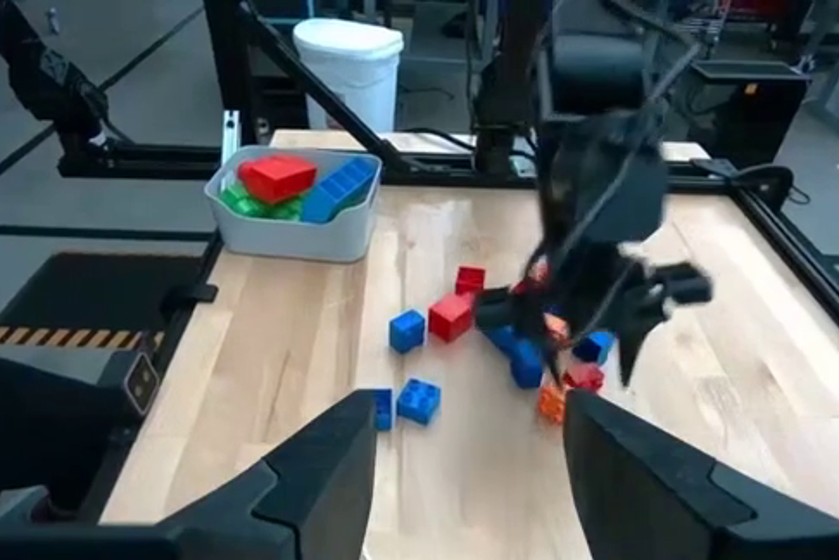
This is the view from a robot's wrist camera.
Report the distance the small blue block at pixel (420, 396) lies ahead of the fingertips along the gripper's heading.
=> 0.351 meters.
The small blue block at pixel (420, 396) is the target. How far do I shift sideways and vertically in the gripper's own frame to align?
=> Left by 0.008 meters, then down by 0.192 meters.
